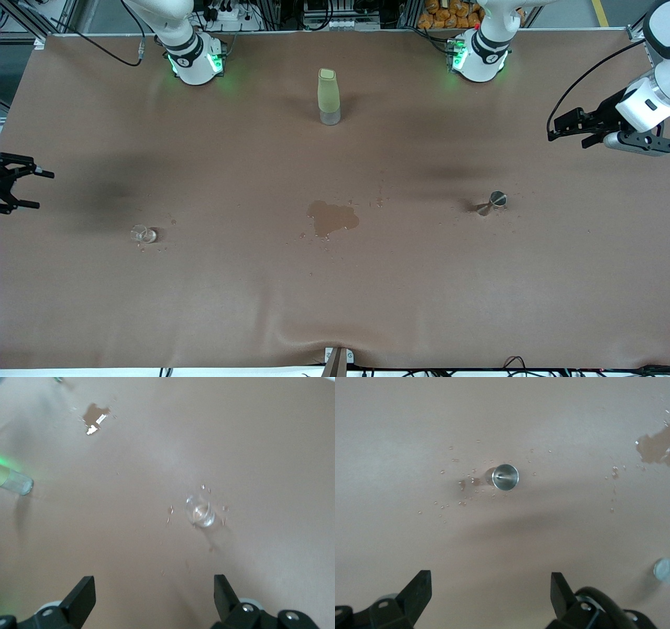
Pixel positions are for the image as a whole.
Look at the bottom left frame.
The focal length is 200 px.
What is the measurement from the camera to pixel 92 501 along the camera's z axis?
0.591m

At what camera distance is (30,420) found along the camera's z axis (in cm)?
100.1

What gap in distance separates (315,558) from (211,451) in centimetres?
29.2

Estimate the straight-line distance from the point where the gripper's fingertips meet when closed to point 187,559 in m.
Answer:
0.253

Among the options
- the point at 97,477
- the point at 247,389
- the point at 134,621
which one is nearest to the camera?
the point at 134,621

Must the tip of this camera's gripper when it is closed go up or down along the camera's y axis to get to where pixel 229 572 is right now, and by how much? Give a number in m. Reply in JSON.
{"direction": "down", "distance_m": 0.064}

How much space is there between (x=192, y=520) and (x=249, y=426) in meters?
0.248

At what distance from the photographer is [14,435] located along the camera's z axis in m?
1.032

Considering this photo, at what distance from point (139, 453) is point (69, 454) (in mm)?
321

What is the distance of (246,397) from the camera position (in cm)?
48.2

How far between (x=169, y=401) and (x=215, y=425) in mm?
189

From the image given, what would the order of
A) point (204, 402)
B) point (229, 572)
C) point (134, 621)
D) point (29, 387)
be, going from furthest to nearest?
point (29, 387) → point (204, 402) → point (134, 621) → point (229, 572)

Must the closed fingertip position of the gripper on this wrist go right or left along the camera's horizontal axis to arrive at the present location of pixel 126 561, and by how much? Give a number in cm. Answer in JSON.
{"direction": "left", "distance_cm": 8.7}

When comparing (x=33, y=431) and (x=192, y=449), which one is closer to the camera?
(x=192, y=449)

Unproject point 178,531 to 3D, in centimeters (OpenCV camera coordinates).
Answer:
(2.2, 6.1, 43.7)

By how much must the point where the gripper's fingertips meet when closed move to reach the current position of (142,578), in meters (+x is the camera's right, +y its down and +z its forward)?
(-0.045, 0.102, 0.272)

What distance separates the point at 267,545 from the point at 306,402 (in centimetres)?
30.8

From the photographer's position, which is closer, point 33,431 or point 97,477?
point 97,477

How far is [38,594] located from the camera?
0.556 m

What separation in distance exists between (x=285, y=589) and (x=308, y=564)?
0.176 feet

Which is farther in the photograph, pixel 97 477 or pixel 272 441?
pixel 97 477

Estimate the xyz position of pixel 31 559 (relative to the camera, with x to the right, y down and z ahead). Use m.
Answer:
(-0.426, 0.170, 0.622)

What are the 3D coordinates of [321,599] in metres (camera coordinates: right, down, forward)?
(0.227, 0.141, 0.297)

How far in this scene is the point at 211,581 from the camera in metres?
0.373

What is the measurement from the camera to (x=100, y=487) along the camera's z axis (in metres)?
0.594

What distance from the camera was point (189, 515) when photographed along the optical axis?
1.445 feet

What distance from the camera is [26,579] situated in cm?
59.7
